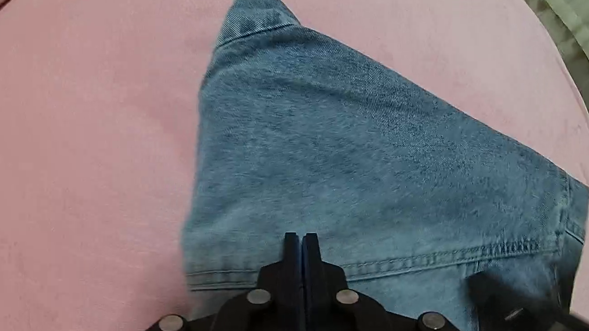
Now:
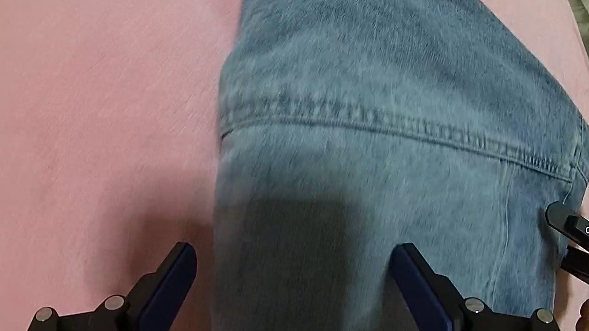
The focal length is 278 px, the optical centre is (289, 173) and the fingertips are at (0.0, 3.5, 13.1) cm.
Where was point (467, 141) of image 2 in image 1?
[411, 265]
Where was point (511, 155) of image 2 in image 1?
[471, 256]
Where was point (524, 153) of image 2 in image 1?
[490, 246]
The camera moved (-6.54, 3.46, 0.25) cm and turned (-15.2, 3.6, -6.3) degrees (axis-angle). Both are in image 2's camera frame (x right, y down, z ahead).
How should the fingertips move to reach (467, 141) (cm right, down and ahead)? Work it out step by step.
Match in image 1: (411, 265)
Lens distortion: too large to triangulate
Estimated depth ≈ 14.4 cm
Right of the camera ≈ 10.9 cm
Down from the camera ≈ -1.9 cm
Offset = (right, down, depth) - fingertips = (10.9, -1.9, 14.4) - (0.0, 3.5, 13.1) = (10.9, -5.4, 1.3) cm
Between the fingers? no
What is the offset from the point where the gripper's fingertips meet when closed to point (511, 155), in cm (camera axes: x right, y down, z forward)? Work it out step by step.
Match in image 1: (471, 256)
Lens distortion: too large to triangulate
Estimated depth ≈ 15.0 cm
Right of the camera ≈ 15.8 cm
Down from the camera ≈ -1.3 cm
Offset = (right, down, depth) - fingertips = (15.8, -1.3, 15.0) - (0.0, 3.5, 13.1) = (15.8, -4.8, 1.9) cm
Between the fingers? no
